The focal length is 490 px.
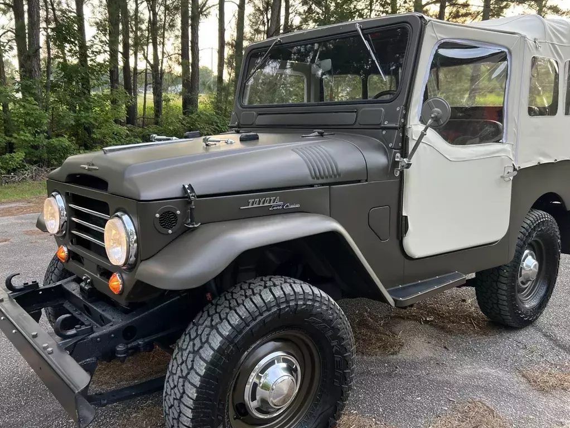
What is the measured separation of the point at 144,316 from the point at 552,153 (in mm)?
3072

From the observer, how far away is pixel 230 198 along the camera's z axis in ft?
7.16

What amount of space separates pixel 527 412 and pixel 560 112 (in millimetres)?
2198

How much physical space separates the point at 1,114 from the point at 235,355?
449 inches

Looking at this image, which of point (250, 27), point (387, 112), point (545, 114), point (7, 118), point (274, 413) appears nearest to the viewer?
point (274, 413)

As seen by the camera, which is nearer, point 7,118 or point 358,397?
point 358,397

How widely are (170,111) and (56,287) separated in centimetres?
1623

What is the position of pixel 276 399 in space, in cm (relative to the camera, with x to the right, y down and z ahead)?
(-4, 83, 219)

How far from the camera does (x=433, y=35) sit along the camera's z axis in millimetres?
2741

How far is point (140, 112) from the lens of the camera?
820 inches

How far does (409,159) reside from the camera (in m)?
2.65

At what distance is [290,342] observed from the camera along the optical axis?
229 cm

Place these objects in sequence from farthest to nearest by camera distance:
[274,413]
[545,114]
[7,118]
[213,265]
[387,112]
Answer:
[7,118] → [545,114] → [387,112] → [274,413] → [213,265]

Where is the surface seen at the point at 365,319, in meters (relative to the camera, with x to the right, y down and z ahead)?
(0.64, 0.84, 3.88)

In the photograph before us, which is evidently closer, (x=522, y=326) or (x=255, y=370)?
(x=255, y=370)

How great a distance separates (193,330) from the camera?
2.07 meters

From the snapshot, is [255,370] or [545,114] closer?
[255,370]

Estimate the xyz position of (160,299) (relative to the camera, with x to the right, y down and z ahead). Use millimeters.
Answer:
(-607, 417, 2409)

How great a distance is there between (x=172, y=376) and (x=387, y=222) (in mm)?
1390

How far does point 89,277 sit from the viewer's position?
99.1 inches

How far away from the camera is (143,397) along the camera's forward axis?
2914 mm

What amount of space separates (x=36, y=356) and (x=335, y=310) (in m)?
1.30

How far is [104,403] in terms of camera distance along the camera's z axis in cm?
211
